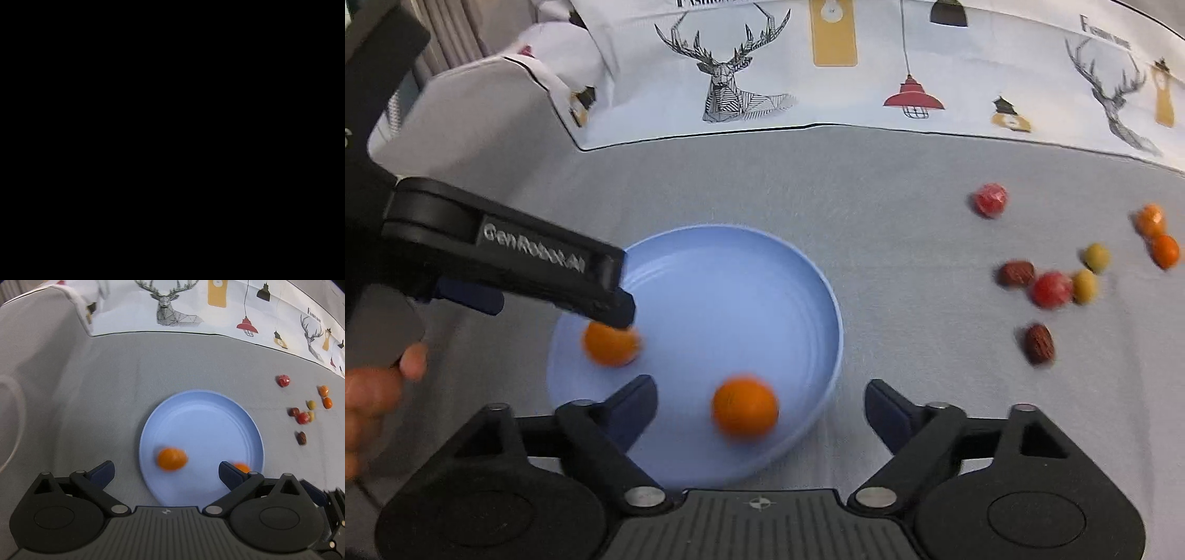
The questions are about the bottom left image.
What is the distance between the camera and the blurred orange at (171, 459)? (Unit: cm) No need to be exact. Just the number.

21

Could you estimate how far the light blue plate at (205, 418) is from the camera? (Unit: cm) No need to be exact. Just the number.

26

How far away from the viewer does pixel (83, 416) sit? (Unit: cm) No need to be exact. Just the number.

25

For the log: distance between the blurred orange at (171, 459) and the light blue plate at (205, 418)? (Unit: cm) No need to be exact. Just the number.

9

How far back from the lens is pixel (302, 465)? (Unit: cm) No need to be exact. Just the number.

25

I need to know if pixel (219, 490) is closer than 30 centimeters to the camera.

Yes.

